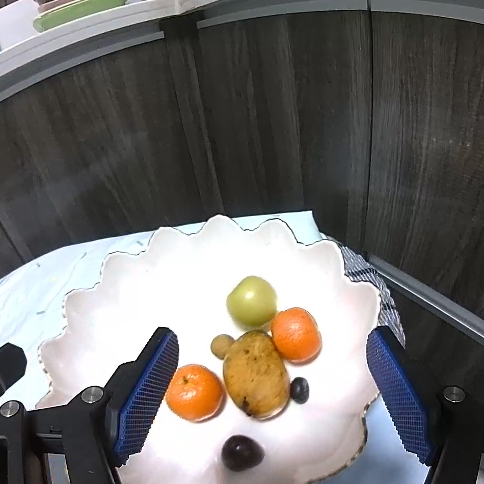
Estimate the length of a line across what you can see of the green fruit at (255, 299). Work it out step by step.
Real span ≈ 4.5 cm
Endpoints: (235, 321), (270, 285)
Apparent span = √((270 - 235)² + (321 - 285)²) = 50 px
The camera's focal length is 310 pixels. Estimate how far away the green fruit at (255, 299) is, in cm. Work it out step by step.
Depth = focal length × real span / apparent span = 310 × 4.5 / 50 = 27.9 cm
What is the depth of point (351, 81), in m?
0.297
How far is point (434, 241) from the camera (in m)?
0.323
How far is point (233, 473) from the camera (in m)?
0.182
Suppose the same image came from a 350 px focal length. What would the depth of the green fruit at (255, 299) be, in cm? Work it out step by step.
Depth = focal length × real span / apparent span = 350 × 4.5 / 50 = 31.5 cm
